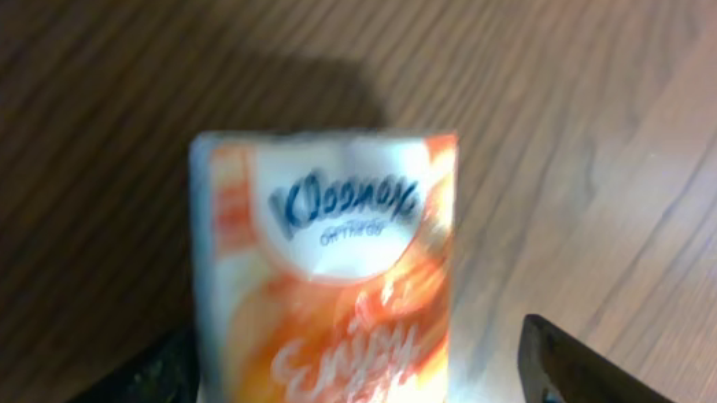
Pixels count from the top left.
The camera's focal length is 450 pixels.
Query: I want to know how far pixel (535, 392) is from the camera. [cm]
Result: 8.9 centimetres or so.
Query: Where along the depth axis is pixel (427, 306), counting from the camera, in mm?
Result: Depth: 91 millimetres.
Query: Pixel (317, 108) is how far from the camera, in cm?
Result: I'd say 10.6 centimetres.
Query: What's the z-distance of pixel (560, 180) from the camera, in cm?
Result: Somewhere near 15.6 centimetres.
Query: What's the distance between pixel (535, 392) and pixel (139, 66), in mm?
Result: Approximately 101 millimetres.
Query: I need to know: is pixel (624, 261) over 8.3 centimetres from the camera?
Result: yes
